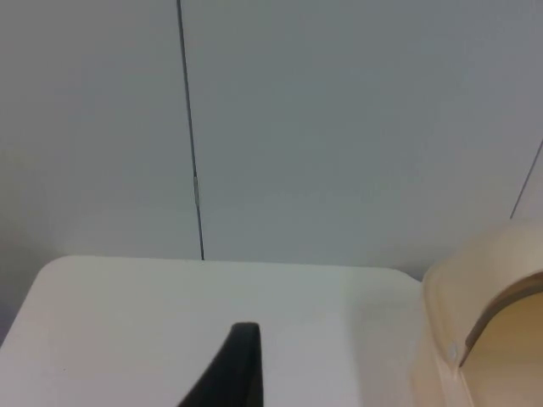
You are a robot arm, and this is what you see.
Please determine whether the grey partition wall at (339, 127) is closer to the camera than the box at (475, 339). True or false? False
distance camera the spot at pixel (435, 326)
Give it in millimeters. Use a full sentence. From the lens, the spot at pixel (435, 326) is about 485 mm away.
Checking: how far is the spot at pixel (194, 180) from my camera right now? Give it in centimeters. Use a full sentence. Relative to the camera, the spot at pixel (194, 180) sits at a depth of 63.1 cm.
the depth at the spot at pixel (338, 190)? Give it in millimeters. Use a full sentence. The spot at pixel (338, 190) appears at a camera distance of 640 mm.
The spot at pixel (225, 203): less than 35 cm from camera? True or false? False
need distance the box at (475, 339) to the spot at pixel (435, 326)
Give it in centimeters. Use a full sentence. Going straight from the box at (475, 339) to the spot at pixel (435, 326) covers 6.3 cm.
